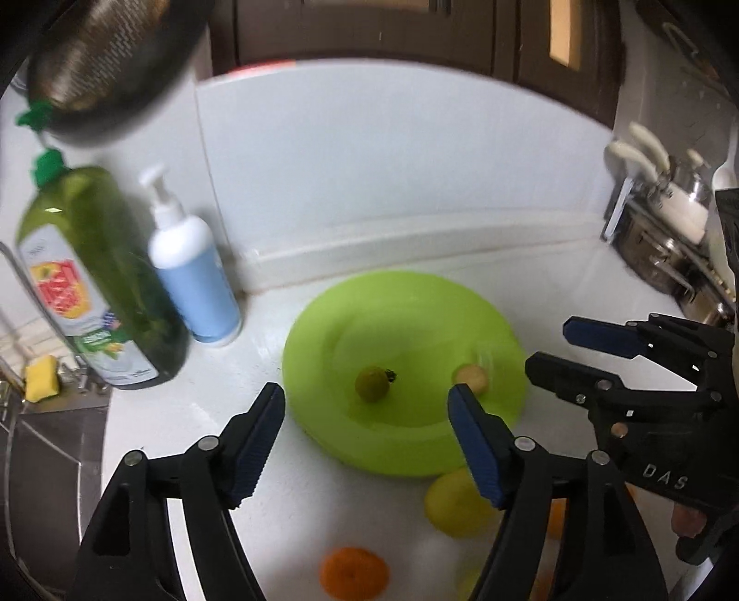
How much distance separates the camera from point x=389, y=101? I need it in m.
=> Its depth is about 0.230 m.
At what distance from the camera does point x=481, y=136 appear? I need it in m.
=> It's roughly 0.280 m from the lens.
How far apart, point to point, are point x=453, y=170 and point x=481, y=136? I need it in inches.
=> ~2.4 in
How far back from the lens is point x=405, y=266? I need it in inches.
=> Close to 14.4 in.
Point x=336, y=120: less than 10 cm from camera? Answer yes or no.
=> No.
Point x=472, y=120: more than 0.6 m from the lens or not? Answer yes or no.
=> No.
